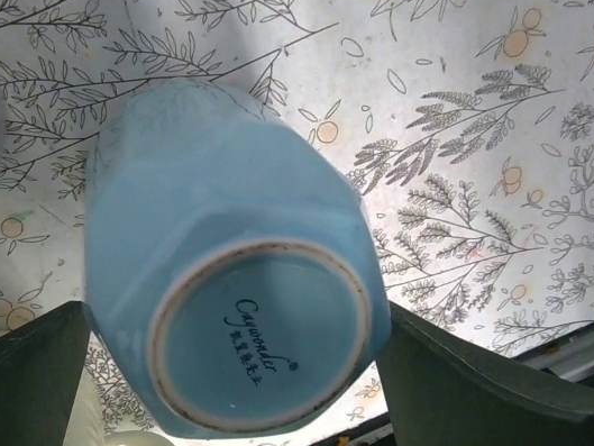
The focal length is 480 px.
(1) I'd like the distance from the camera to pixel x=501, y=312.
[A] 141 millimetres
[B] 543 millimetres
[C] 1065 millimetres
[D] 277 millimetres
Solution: D
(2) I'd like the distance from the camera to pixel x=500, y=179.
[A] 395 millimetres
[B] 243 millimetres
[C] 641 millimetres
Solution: B
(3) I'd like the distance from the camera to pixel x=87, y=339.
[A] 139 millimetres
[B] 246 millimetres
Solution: A
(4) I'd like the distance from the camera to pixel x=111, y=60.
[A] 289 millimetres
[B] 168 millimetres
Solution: B
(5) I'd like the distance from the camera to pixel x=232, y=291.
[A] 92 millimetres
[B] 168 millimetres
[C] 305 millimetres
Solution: A
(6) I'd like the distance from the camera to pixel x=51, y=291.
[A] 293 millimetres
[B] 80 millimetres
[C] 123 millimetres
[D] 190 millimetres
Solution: D
